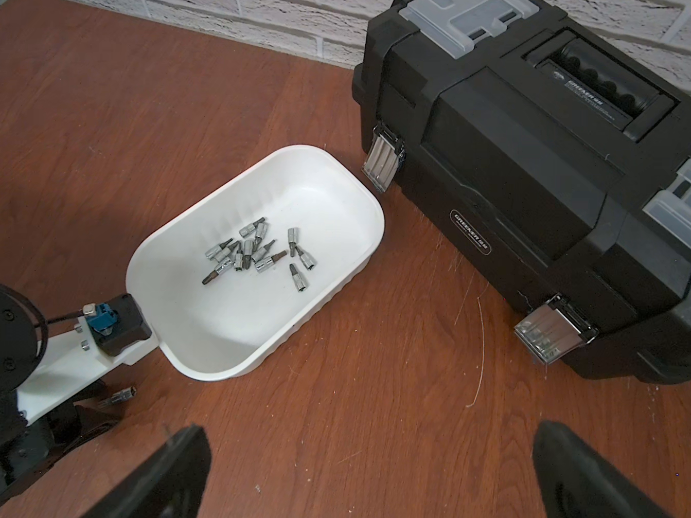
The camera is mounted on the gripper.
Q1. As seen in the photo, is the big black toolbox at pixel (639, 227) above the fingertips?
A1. Yes.

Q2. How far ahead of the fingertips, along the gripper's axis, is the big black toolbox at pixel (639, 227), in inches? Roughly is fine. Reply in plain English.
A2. In the pointing direction, the distance still to close between the jaws and the big black toolbox at pixel (639, 227) is 7 inches.

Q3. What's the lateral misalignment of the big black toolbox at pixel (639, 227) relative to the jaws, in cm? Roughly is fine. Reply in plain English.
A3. The lateral offset of the big black toolbox at pixel (639, 227) from the gripper fingertips is 19 centimetres to the right.

